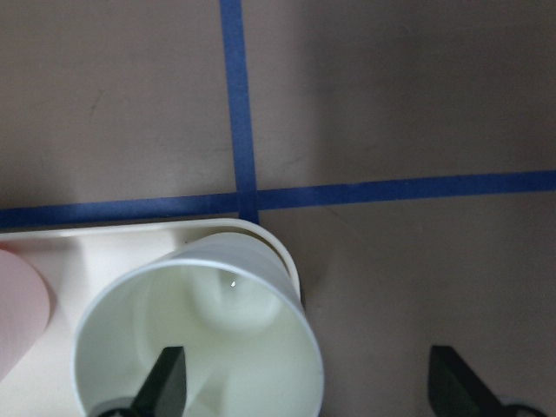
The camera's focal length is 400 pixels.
Q: distance camera point (x=276, y=257)
A: Somewhere near 191 mm.
Q: Is point (x=139, y=247) less than 140 mm out from the lens? Reply YES or NO.
A: NO
Q: From where this photo was taken, how far away is point (x=147, y=82)?
A: About 191 mm from the camera.
Q: Now find how far point (x=276, y=257) is from point (x=4, y=239).
A: I'd say 135 mm.
Q: Taking depth into account, what's the distance between point (x=398, y=118) and point (x=155, y=137)?
A: They're about 117 mm apart.
Q: At what distance from the camera does point (x=398, y=118) appear?
A: Maybe 191 mm.
Q: So how far away from us is point (x=4, y=239) in this picture?
A: It's 198 mm away.
Q: Could you work out the distance between point (x=325, y=54) and point (x=139, y=247)?
A: approx 130 mm
